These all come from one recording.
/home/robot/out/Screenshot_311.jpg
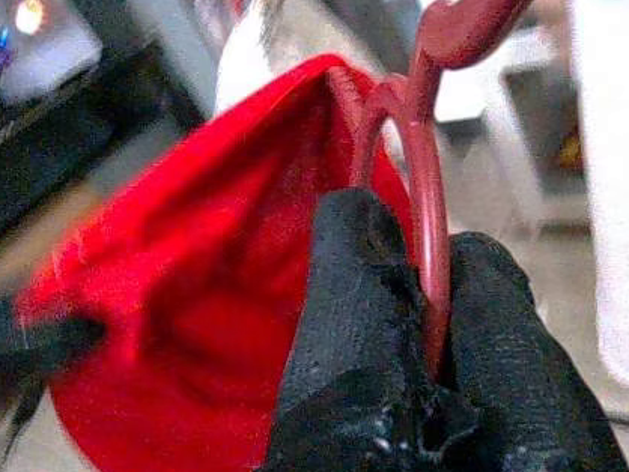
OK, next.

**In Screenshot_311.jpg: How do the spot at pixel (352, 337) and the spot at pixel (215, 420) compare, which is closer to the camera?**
spot at pixel (352, 337)

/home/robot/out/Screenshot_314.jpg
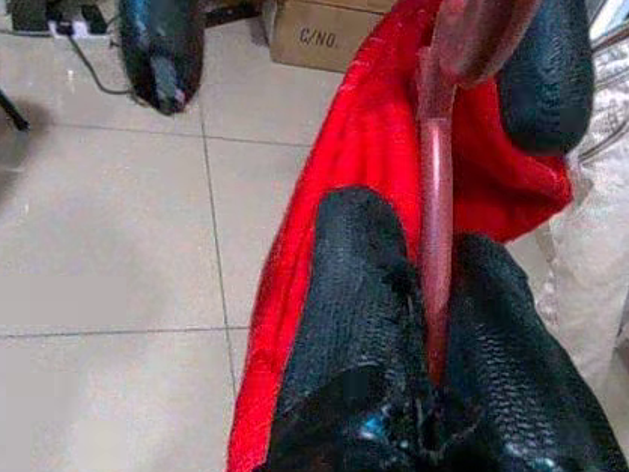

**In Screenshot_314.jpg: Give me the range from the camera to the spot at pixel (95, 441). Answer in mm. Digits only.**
883

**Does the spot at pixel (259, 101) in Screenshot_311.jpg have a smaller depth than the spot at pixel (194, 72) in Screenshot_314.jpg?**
No.

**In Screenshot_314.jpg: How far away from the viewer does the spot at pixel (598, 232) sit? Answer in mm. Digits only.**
585

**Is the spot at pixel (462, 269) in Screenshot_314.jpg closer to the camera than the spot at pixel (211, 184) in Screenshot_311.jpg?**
Yes.

